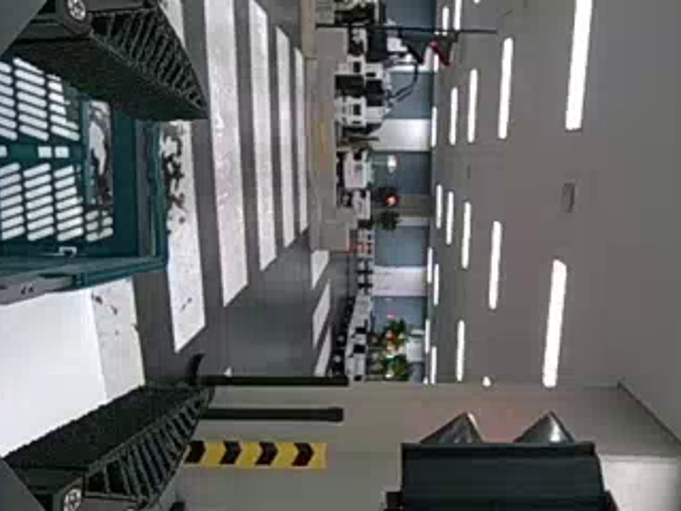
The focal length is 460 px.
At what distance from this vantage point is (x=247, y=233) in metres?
3.762

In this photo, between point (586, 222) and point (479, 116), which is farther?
point (479, 116)

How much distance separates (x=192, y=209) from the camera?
269.3 cm

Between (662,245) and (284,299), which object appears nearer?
(662,245)

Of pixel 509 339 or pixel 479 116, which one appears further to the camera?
pixel 479 116

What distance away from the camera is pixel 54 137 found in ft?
1.346

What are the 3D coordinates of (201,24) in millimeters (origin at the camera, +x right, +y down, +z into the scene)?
(-808, -1356, 2757)

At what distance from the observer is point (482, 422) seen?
2610 mm

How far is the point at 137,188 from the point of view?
1.326ft

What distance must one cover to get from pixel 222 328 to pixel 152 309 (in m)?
0.987

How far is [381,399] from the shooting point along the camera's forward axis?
290.5 cm

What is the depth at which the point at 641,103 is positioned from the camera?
274.2 centimetres

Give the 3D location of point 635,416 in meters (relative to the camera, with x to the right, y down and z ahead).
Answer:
(1.745, 0.954, 2.578)

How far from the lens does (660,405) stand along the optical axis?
8.204 feet

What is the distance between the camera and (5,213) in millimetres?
429

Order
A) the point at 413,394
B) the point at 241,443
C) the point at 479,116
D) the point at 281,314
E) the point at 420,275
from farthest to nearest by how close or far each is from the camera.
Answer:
the point at 420,275 > the point at 479,116 > the point at 281,314 > the point at 413,394 > the point at 241,443

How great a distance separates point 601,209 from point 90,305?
353.4 cm

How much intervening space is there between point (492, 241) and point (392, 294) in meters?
6.233

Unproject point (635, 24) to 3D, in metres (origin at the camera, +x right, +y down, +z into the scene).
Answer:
(1.925, -1.514, 2.829)

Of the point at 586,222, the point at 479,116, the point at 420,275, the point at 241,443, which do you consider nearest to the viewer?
the point at 241,443

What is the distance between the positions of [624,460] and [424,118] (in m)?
10.839

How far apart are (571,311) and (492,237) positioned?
2953 mm

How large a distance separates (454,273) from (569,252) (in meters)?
5.803
